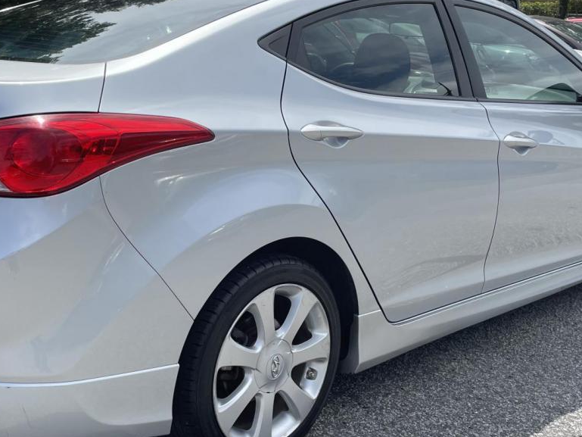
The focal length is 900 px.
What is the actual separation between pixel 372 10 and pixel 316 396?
1.40 m

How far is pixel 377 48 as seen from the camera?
3244 mm

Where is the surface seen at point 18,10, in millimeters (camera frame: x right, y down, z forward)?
(-1066, -812, 3453)

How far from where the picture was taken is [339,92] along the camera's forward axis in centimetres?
300

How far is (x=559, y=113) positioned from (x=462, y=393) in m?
1.36

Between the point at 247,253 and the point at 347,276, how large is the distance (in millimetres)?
532

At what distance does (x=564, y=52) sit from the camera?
430cm

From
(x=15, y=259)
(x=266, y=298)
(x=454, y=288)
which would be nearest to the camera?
(x=15, y=259)

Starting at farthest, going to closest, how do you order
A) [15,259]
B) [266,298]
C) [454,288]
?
[454,288] > [266,298] > [15,259]

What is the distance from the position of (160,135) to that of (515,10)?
235 cm

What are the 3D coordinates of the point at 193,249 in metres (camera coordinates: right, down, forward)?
(-0.27, 0.08, 2.45)

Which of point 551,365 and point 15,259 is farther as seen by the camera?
point 551,365

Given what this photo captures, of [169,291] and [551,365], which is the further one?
[551,365]

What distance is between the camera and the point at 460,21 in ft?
12.0

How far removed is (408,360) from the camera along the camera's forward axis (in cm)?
390

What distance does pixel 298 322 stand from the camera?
2.85 metres

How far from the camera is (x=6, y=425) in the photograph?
2.32 meters

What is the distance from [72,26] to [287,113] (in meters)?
0.83

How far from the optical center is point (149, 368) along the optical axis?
246cm

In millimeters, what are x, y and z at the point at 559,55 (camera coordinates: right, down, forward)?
(1250, -760, 4286)

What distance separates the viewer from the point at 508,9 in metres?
4.01

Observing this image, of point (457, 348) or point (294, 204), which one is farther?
point (457, 348)

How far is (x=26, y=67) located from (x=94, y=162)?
1.40 ft
